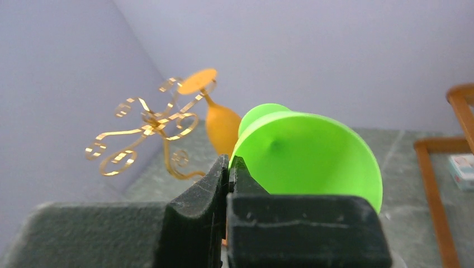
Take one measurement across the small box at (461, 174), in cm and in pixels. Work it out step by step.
Actual span ~ 6.7 cm
Endpoints: (461, 154), (461, 189)
Span in pixels = 189 - 154 = 35 px
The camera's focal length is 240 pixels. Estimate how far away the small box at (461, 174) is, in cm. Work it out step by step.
Depth = focal length * actual span / span in pixels = 240 * 6.7 / 35 = 45.9 cm
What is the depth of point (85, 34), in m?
0.71
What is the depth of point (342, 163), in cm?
15.8
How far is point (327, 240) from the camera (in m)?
0.03
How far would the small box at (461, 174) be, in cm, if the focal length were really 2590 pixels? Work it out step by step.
Depth = focal length * actual span / span in pixels = 2590 * 6.7 / 35 = 495.8 cm
